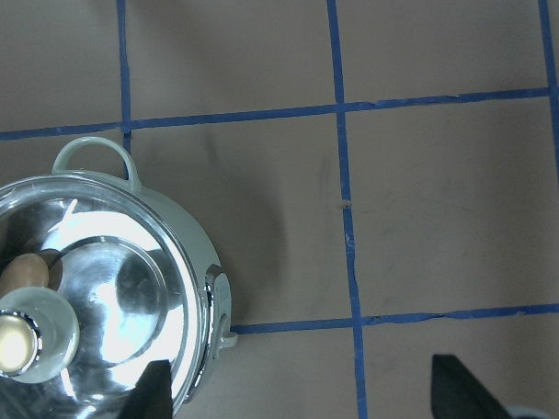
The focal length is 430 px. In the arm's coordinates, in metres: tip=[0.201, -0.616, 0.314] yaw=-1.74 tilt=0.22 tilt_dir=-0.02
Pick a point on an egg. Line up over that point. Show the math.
Egg: at (27, 269)
Going straight down, the gripper lands at: (288, 294)
Gap right in the image ≈ -0.250 m
Gap up in the image ≈ 0.033 m
Image right, in the arm's axes = (cos(yaw), sin(yaw)) = (cos(-1.74), sin(-1.74)) = (-0.168, -0.986)
Image up, in the arm's axes = (-sin(yaw), cos(yaw)) = (0.986, -0.168)
Move = gap right × image right + gap up × image up = -0.250 × (-0.168, -0.986) + 0.033 × (0.986, -0.168) = (0.075, 0.241) m
Target = tip + move = (0.201, -0.616) + (0.075, 0.241) = (0.276, -0.375) m
Length of the move = √(0.075² + 0.241²) = 0.252 m
Lined up before the move (within 0.02 m)? 0.252 ≥ 0.02, so no
